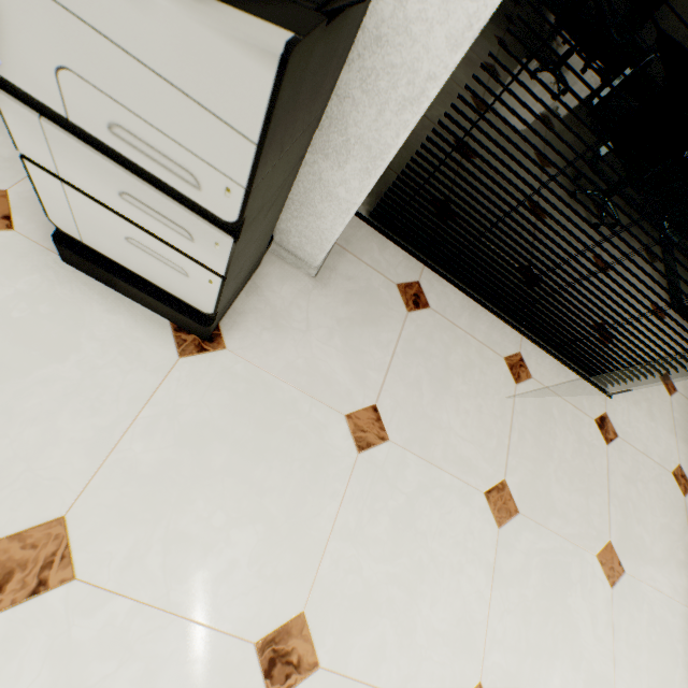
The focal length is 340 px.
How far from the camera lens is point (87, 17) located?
0.49m

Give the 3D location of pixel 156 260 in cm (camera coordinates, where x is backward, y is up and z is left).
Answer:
(-96, 23, 52)

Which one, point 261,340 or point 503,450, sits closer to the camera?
point 261,340

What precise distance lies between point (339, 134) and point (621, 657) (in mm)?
2466

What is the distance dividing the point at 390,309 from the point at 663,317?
2.93 m

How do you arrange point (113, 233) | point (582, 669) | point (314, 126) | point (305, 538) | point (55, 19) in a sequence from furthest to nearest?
1. point (582, 669)
2. point (305, 538)
3. point (113, 233)
4. point (314, 126)
5. point (55, 19)

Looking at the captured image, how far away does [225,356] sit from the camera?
49.6 inches

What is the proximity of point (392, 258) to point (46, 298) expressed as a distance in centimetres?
143

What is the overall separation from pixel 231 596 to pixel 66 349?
90 cm

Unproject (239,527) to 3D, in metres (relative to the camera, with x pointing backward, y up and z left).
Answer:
(-1.09, -0.58, 0.33)

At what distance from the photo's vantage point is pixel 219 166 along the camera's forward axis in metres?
0.62

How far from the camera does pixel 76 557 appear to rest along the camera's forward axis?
91 cm

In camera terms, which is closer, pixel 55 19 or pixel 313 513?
pixel 55 19

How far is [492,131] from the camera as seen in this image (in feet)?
9.34

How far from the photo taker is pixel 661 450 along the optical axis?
2293 millimetres

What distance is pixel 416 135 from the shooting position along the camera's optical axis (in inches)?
91.4

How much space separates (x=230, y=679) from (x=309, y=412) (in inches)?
31.0

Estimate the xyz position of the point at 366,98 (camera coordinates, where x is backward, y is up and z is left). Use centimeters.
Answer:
(-89, 64, -6)

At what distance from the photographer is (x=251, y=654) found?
100cm

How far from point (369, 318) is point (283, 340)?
0.44 metres

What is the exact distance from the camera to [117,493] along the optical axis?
99cm

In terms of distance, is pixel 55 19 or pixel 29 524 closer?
pixel 55 19

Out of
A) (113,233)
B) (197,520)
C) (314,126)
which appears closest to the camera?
(314,126)
